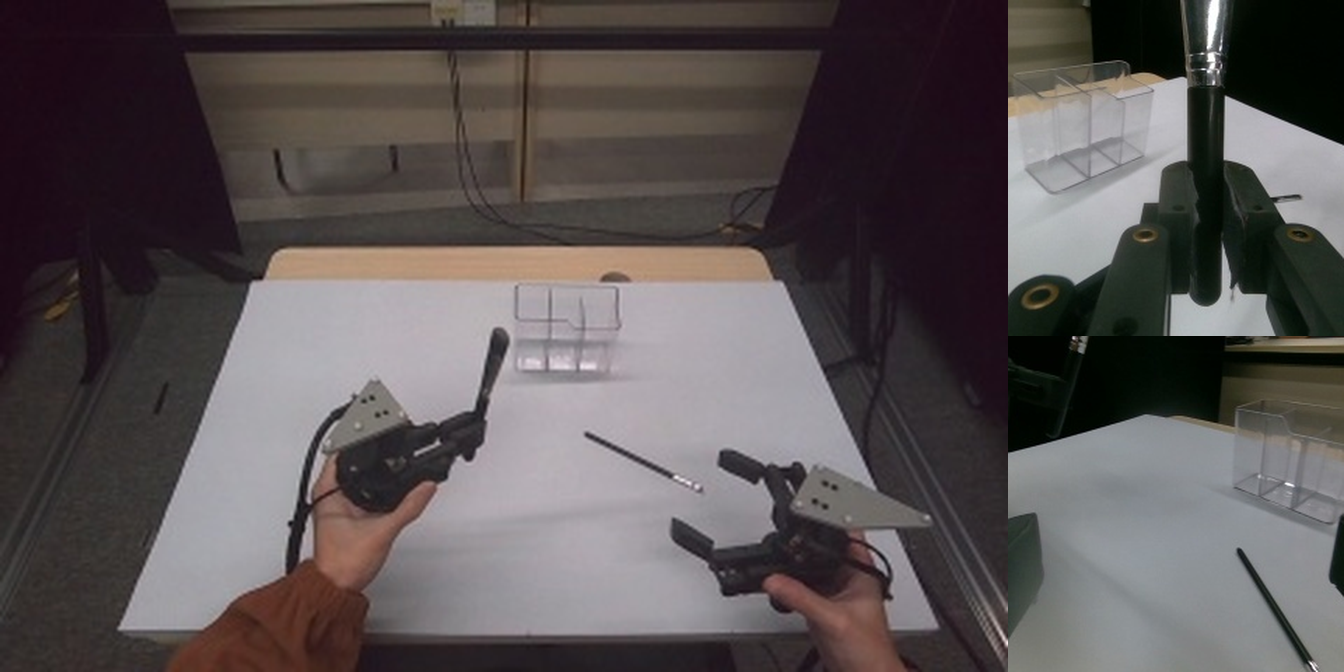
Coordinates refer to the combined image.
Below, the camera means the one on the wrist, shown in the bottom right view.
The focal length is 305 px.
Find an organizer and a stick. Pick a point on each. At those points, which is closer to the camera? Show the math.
Organizer: at (1304, 458), depth ~ 29.7 cm
Stick: at (1276, 612), depth ~ 21.6 cm
Depths: 21.6 < 29.7
Answer: stick
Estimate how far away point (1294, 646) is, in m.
0.195
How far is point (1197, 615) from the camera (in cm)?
22.2
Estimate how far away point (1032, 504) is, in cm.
38.4
